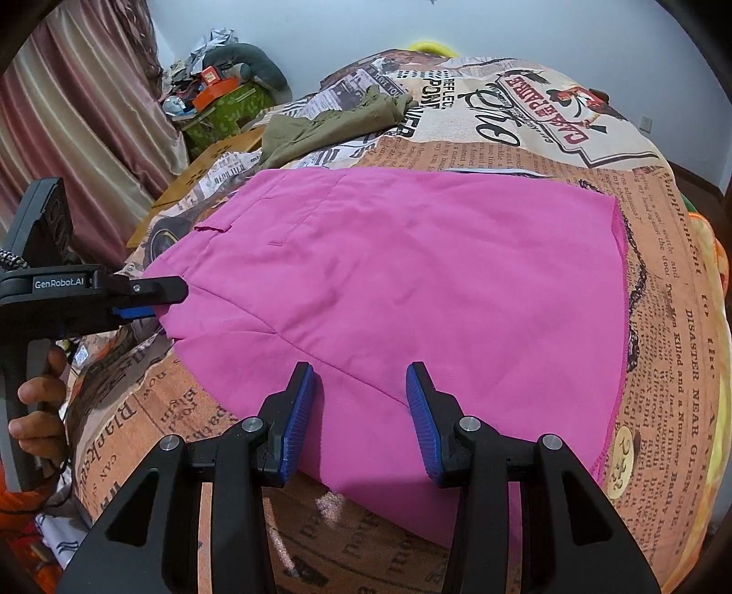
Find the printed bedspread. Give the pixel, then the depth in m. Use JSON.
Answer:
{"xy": [572, 137], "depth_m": 0.248}

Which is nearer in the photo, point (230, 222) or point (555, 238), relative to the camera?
point (555, 238)

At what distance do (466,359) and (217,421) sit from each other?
4.53 inches

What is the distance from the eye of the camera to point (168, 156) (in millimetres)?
1260

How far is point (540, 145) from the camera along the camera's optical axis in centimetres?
25.7

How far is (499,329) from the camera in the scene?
12.0 cm

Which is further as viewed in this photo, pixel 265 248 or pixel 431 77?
pixel 431 77

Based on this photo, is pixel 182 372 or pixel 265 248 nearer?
pixel 182 372

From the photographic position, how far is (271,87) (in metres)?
1.276

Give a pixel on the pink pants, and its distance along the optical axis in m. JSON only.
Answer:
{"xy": [402, 283], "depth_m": 0.145}

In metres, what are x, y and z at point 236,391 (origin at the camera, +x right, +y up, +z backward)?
(-0.055, -0.040, -0.115)

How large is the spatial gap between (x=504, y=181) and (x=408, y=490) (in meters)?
0.225

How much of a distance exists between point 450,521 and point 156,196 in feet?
6.263

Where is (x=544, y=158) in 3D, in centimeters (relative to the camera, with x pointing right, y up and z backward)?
(22.0, 17.1, -24.6)

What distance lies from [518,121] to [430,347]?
0.375 m

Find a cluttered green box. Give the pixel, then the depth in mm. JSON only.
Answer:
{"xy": [224, 109], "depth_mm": 1121}

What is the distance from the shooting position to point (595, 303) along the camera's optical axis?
0.113 metres

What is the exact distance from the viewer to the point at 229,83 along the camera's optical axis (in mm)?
1092

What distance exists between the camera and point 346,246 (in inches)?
6.54

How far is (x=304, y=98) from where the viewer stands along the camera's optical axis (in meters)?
0.875
